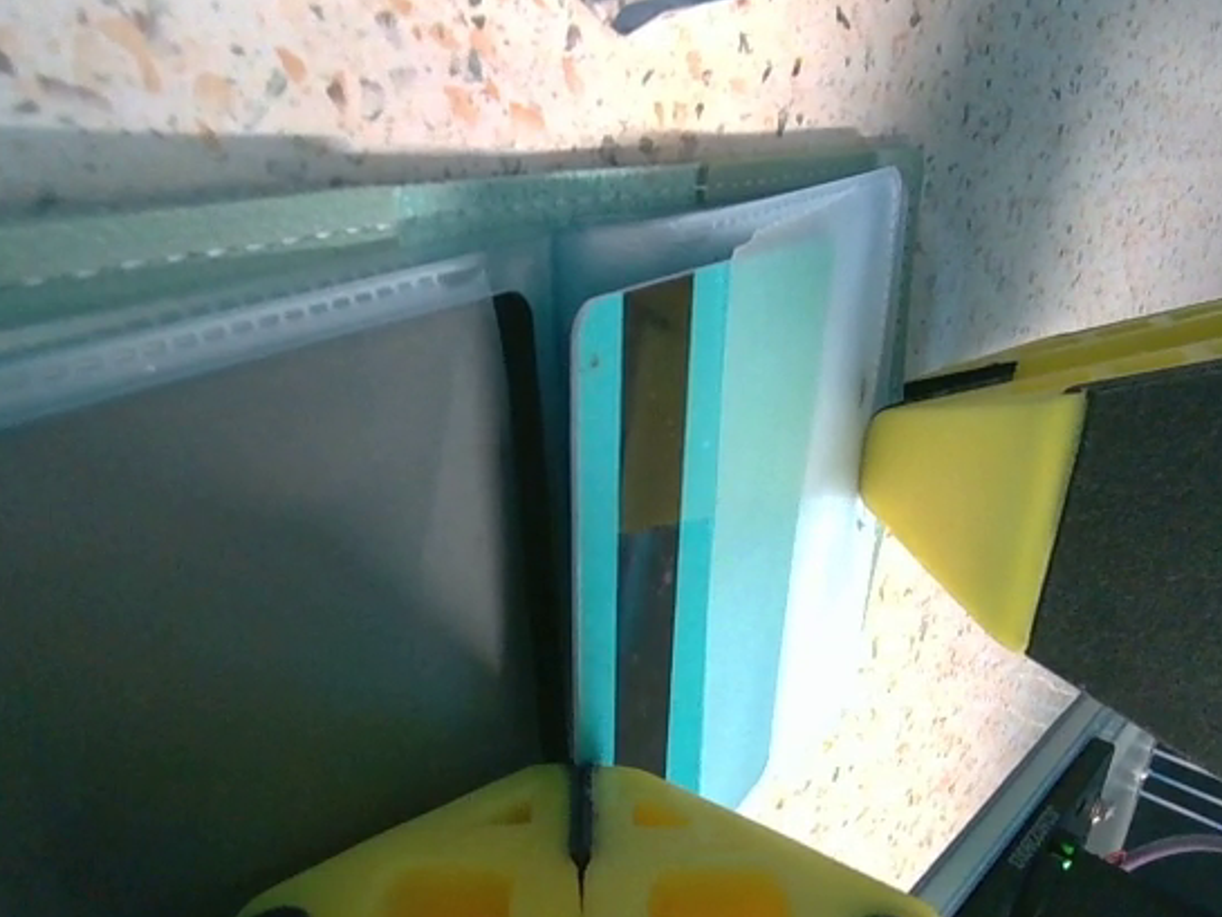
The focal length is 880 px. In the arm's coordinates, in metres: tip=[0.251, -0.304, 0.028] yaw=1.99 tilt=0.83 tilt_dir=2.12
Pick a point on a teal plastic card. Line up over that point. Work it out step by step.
Teal plastic card: pixel (752, 521)
Where the gripper would land: (501, 762)
Gap right in the image ≈ 0.036 m
Gap up in the image ≈ 0.021 m
Image right, in the arm's axes = (cos(yaw), sin(yaw)) = (cos(1.99), sin(1.99)) = (-0.407, 0.913)
Image up, in the arm's axes = (-sin(yaw), cos(yaw)) = (-0.913, -0.407)
Move = gap right * image right + gap up * image up = 0.036 * (-0.407, 0.913) + 0.021 * (-0.913, -0.407) = (-0.034, 0.024) m
Goal = tip + move = (0.251, -0.304) + (-0.034, 0.024) = (0.217, -0.280) m
Distance to move = sqrt((-0.034)^2 + 0.024^2) = 0.042 m
Lined up before the move (within 0.02 m)? 0.042 >= 0.02, so no
